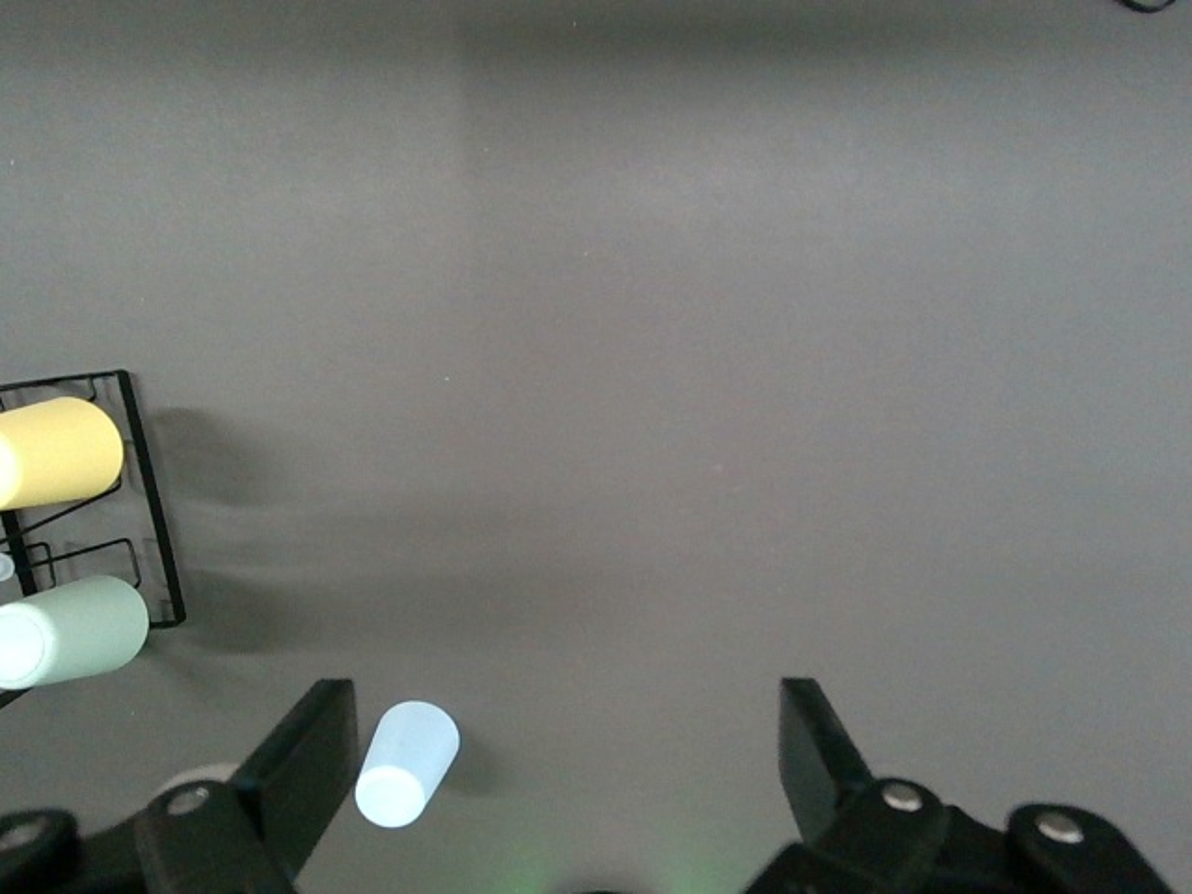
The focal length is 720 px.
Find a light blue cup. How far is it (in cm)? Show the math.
Pixel: (408, 764)
Edges: (380, 825), (432, 705)
Apparent size = √((432 - 380)² + (825 - 705)²) = 131 px
Actual size ≈ 10.5 cm
Depth = focal length · actual size / apparent size = 720 · 10.5 / 131 = 57.7 cm
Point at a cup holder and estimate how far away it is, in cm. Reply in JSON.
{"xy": [151, 503], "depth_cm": 61.3}
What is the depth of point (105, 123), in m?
0.547
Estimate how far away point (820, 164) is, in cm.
54.2
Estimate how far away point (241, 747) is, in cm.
66.6
